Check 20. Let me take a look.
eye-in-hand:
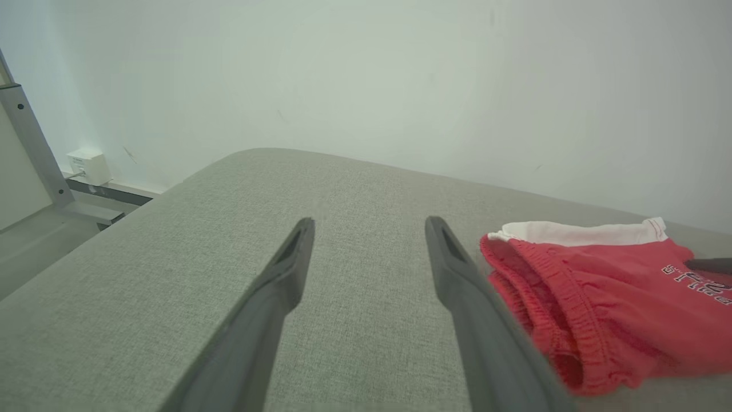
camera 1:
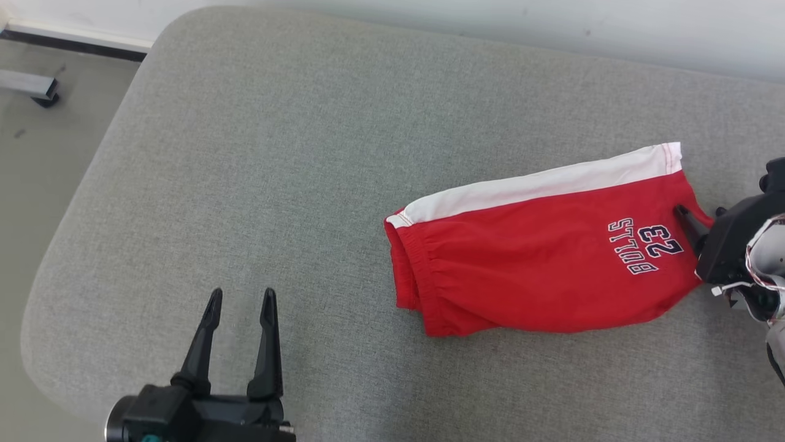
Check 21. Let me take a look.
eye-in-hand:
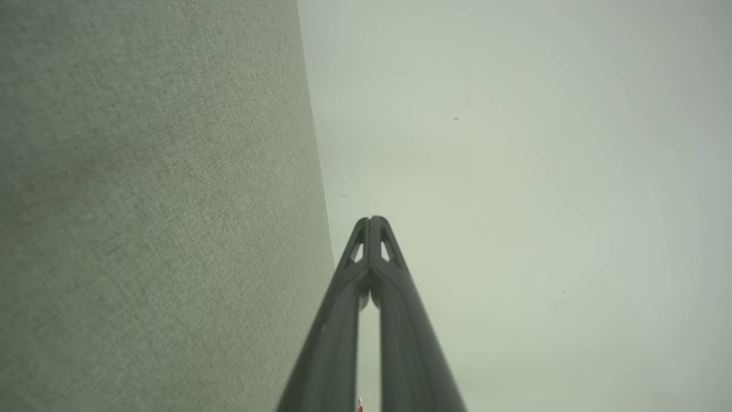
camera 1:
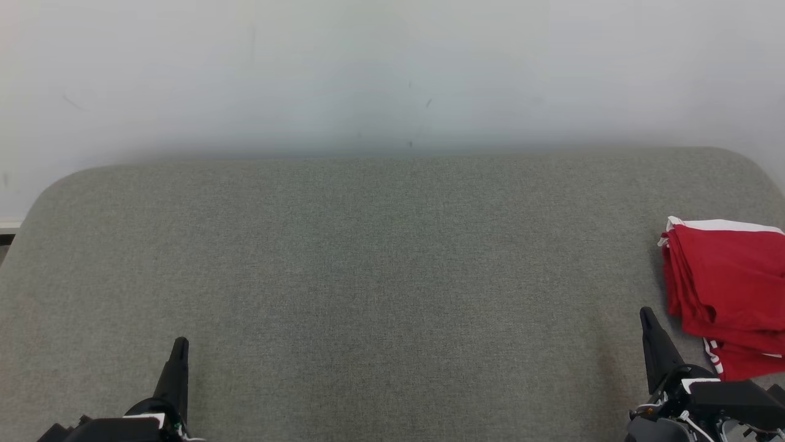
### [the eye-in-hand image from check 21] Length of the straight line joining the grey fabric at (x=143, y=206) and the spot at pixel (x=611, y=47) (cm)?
66.0 centimetres

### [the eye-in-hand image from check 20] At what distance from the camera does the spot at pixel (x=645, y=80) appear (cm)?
48.6 centimetres

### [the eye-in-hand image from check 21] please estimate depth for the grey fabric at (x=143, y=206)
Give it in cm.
14.1 centimetres

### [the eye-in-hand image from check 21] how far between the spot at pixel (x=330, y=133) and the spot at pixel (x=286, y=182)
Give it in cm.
25.2 centimetres

